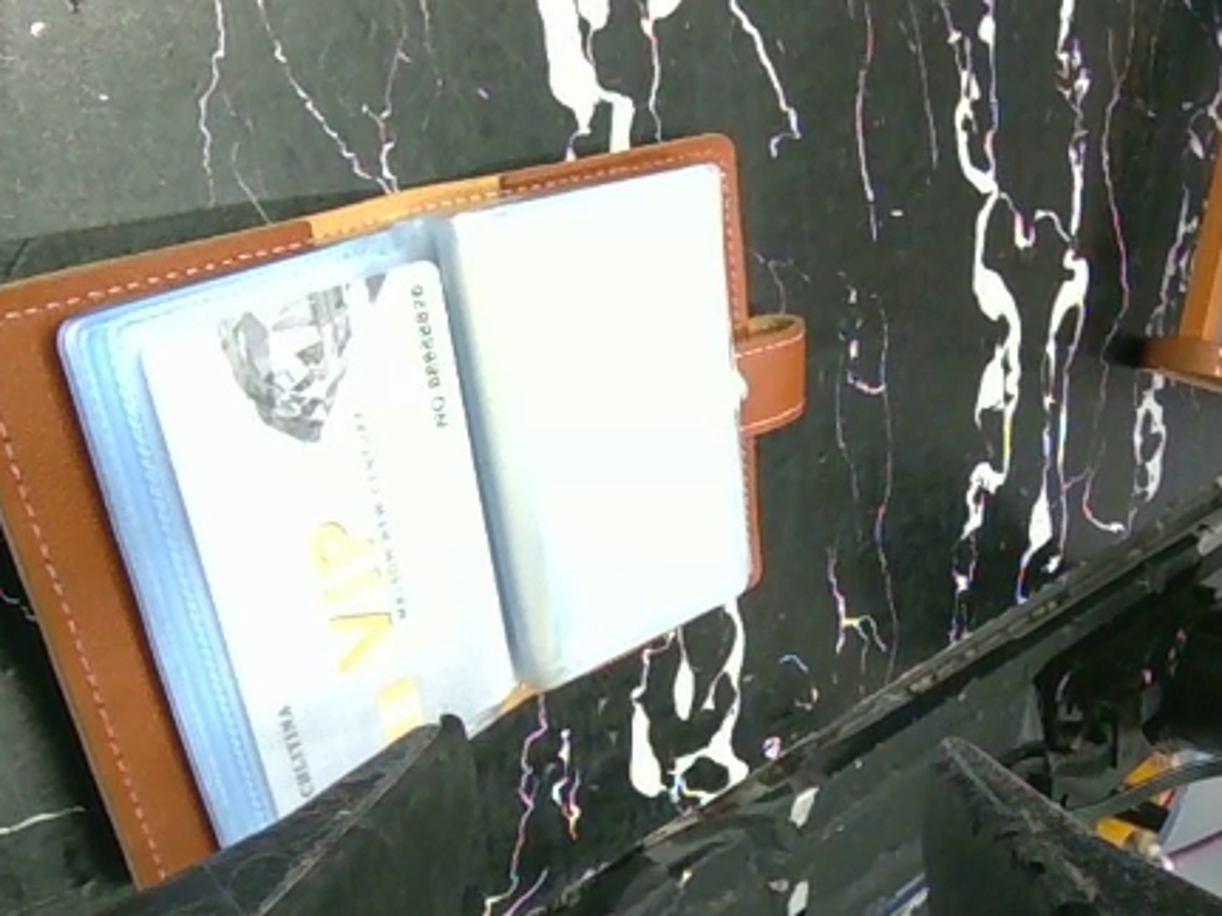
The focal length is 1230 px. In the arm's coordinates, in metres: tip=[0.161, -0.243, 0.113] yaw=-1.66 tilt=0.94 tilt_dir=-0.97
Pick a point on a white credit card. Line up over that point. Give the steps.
White credit card: pixel (299, 372)
Spot straight below the gripper: (330, 590)
Error right in the picture ~ -0.002 m
Error up in the picture ~ 0.036 m
Picture right, in the arm's axes = (cos(yaw), sin(yaw)) = (cos(-1.66), sin(-1.66)) = (-0.089, -0.996)
Picture up, in the arm's axes = (-sin(yaw), cos(yaw)) = (0.996, -0.089)
Move = error right * picture right + error up * picture up = -0.002 * (-0.089, -0.996) + 0.036 * (0.996, -0.089) = (0.036, -0.001) m
Goal = tip + move = (0.161, -0.243) + (0.036, -0.001) = (0.197, -0.244) m
Length of the move = sqrt(0.036**2 + (-0.001)**2) = 0.036 m
Already lined up (within 0.02 m)? 0.036 >= 0.02, so no
